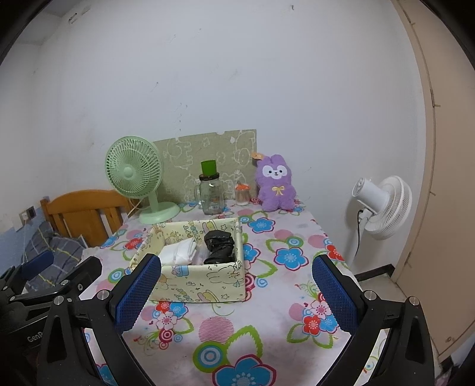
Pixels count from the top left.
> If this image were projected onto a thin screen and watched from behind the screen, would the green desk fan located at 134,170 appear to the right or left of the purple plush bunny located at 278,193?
Right
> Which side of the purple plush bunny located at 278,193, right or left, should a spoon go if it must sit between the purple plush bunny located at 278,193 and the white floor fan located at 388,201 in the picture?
Right
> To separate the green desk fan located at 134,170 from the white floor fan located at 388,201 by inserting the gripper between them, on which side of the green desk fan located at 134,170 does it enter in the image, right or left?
Right
